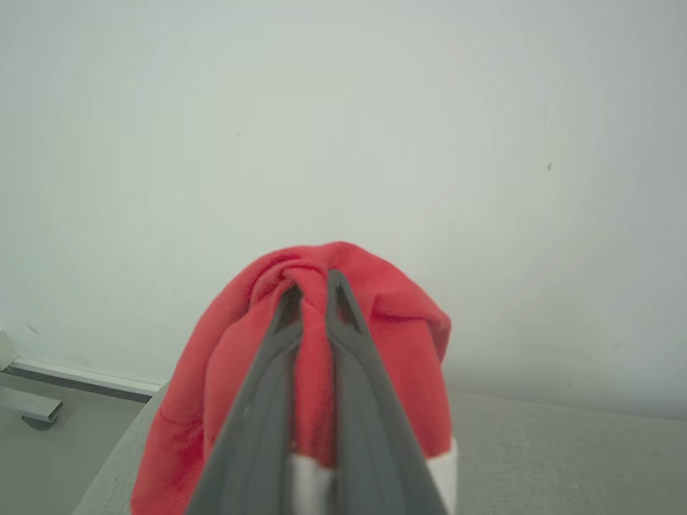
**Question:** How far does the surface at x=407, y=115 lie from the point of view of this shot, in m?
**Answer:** 0.401 m

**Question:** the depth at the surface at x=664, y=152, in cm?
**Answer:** 40.9 cm

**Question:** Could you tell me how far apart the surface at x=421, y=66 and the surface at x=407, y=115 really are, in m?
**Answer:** 0.050 m

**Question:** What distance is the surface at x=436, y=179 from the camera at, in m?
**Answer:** 0.429 m

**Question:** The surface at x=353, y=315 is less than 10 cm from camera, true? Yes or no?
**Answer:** Yes

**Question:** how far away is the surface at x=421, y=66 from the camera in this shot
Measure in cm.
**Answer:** 37.9 cm

